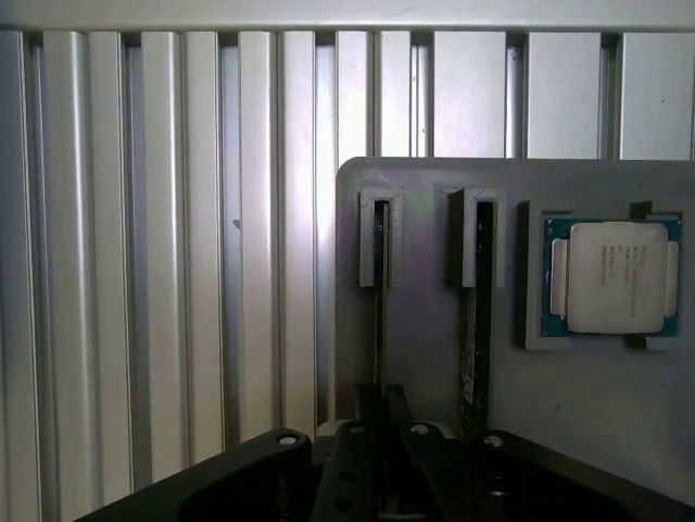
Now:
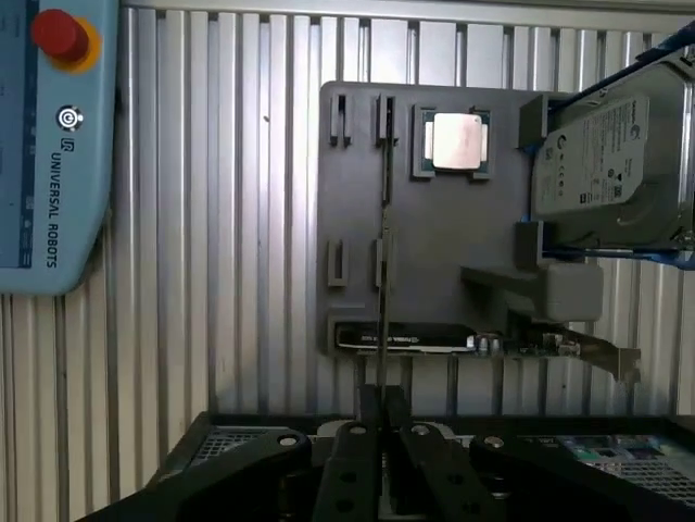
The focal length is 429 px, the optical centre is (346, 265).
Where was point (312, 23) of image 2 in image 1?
[319, 42]
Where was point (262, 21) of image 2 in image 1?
[225, 43]
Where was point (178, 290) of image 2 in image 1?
out of view
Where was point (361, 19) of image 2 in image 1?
[413, 31]
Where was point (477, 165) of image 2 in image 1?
[657, 327]
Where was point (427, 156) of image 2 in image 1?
[554, 308]
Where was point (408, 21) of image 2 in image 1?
[507, 32]
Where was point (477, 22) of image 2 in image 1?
[640, 29]
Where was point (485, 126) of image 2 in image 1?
[675, 245]
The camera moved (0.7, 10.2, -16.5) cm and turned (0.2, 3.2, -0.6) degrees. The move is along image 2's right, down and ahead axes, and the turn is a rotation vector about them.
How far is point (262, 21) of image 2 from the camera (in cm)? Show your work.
Same point in image 1: (225, 43)
Lens distortion: small
Corrected for the turn = (225, 43) rotated by (-0.2, -3.2, 0.6) degrees = (201, 40)
Parallax in x = 201 − 262 = -61 px
Pixels from centre = 201 − 346 = -145 px
Depth = (focal length × move right − pixels from centre × move ahead) / parallax = (429 × 0.7 − (-145) × (-16.5)) / (-61) = (300.3 − 2392.5) / (-61) = -2092.2 / (-61) = 34.3 cm
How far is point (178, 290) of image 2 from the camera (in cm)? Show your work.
Same point in image 1: out of view, so can't triangulate
Depth ≈ 34.1 cm
